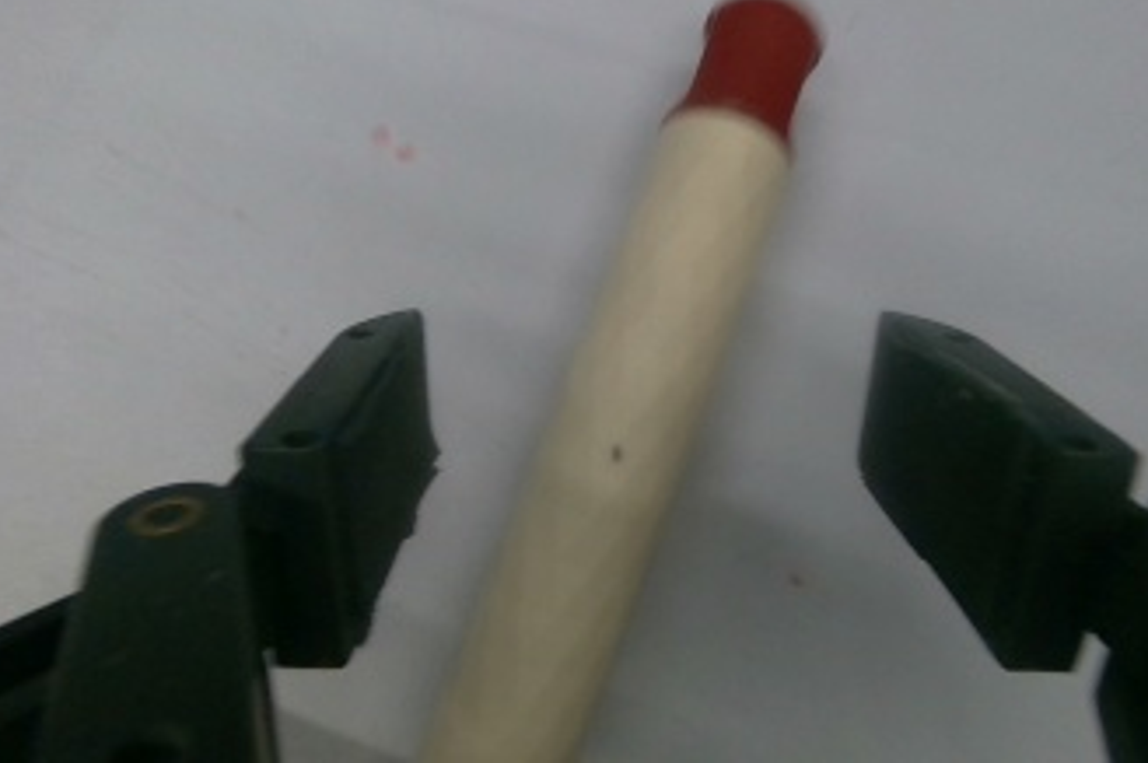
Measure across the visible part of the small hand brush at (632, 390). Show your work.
Physical size: about 2.1 cm
Edge pixels: (572, 367), (700, 416)
Size in pixels = sqrt((700 - 572)^2 + (416 - 367)^2) = 137 px
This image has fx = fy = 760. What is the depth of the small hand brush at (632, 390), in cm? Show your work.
Depth = focal length * physical size / size in pixels = 760 * 2.1 / 137 = 11.6 cm
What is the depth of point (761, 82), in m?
0.129
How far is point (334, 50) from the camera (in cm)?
15.0
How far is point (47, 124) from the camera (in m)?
0.143
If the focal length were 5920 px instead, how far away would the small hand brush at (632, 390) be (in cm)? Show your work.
Depth = focal length * physical size / size in pixels = 5920 * 2.1 / 137 = 90.7 cm
